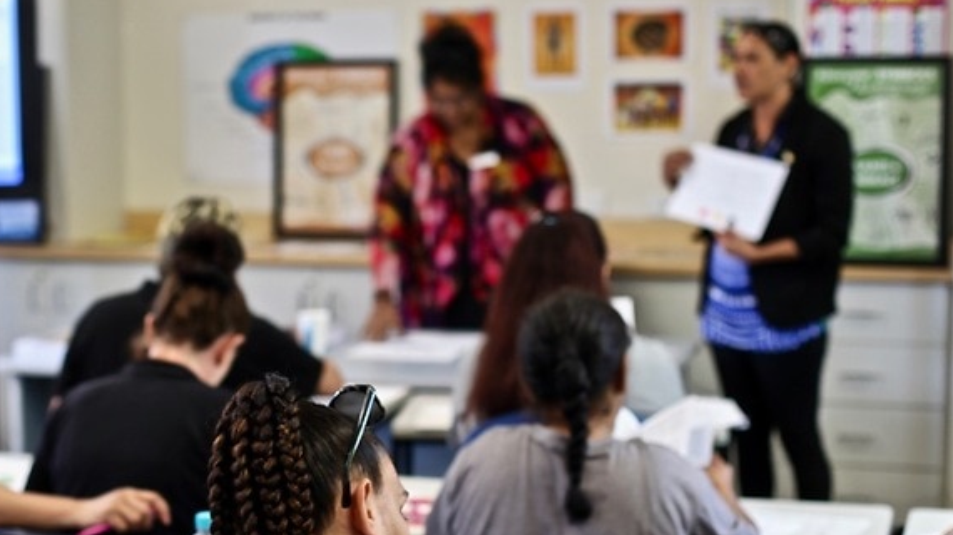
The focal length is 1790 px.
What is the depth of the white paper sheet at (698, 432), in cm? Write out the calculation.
Opposite edges: (635, 434), (748, 420)
Actual size ≈ 20.3 cm
Size in the image = √((748 − 635)² + (434 − 420)²) = 114 px
Depth = focal length × actual size / size in the image = 1790 × 20.3 / 114 = 318.7 cm
